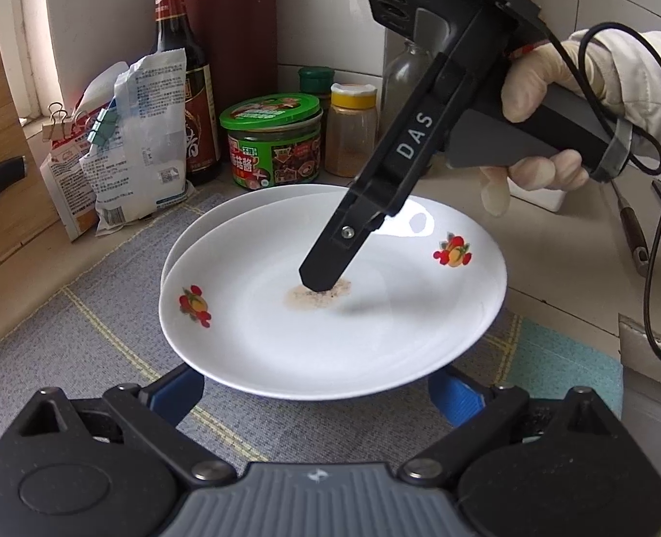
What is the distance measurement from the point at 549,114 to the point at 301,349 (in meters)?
0.180

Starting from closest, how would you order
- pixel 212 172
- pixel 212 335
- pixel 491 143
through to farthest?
1. pixel 212 335
2. pixel 491 143
3. pixel 212 172

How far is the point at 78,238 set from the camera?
302 mm

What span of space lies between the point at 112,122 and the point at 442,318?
30.5 centimetres

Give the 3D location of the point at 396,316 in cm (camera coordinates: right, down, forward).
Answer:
(3.1, 2.2, 16.4)

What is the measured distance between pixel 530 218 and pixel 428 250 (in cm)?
23.1

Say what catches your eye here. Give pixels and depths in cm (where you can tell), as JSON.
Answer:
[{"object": "dark sauce bottle", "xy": [185, 73], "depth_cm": 28.4}, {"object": "yellow-capped spice jar", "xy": [351, 132], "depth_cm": 35.9}, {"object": "plain white plate", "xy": [224, 207]}, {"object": "green-lidded jar", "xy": [273, 141], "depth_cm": 31.7}]

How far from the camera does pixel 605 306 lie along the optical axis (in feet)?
0.822

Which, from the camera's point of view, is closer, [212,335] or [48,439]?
[48,439]

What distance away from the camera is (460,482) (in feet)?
0.175

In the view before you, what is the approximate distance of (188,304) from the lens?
0.158m

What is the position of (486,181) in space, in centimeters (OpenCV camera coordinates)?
(9.3, -5.2, 19.6)

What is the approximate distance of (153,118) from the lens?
28.3 cm

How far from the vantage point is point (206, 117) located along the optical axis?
1.096 feet

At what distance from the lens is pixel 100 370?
7.64 inches

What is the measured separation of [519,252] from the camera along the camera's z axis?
30.0 centimetres

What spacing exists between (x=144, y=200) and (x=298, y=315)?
231 millimetres

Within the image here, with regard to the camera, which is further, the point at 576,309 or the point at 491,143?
the point at 576,309
